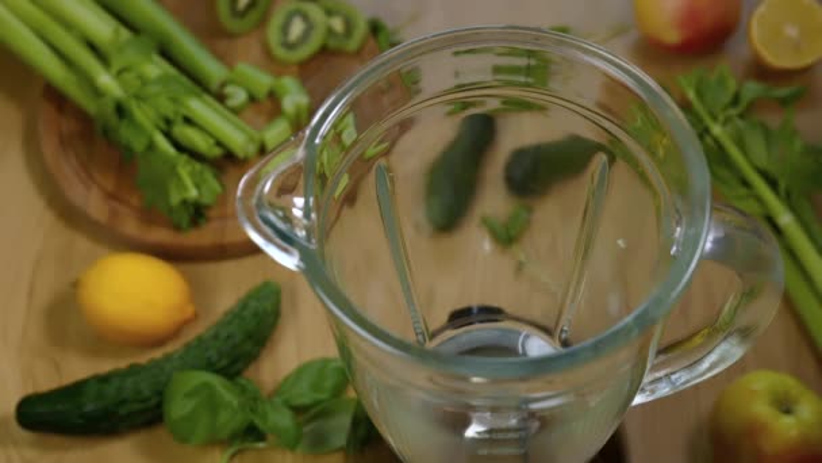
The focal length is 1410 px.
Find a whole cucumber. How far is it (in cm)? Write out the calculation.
Position in the image: (153, 377)
Opposite edges: (26, 428), (277, 314)
Apparent span = √((277 − 26)² + (428 − 314)²) = 276 px
Actual span ≈ 16.0 cm
Distance from the camera = focal length × actual span / apparent span = 1410 × 16.0 / 276 = 81.7 cm
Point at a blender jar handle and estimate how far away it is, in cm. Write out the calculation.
Position in the image: (733, 316)
Opposite edges: (648, 401), (765, 229)
Apparent span = √((765 − 648)² + (401 − 229)²) = 208 px
Actual span ≈ 9.7 cm
Distance from the camera = focal length × actual span / apparent span = 1410 × 9.7 / 208 = 65.8 cm
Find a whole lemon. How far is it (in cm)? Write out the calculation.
Position in the image: (134, 298)
Opposite edges: (77, 286), (195, 312)
Apparent span = √((195 − 77)² + (312 − 286)²) = 121 px
Actual span ≈ 7.1 cm
Distance from the camera = focal length × actual span / apparent span = 1410 × 7.1 / 121 = 82.7 cm
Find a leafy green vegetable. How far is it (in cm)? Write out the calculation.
Position in the image: (203, 408)
Opposite edges: (164, 395), (248, 423)
Apparent span = √((248 − 164)² + (423 − 395)²) = 89 px
Actual span ≈ 4.9 cm
Distance from the camera = focal length × actual span / apparent span = 1410 × 4.9 / 89 = 77.6 cm
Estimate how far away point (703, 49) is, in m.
0.94
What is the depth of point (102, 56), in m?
0.96
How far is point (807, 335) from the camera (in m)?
0.82
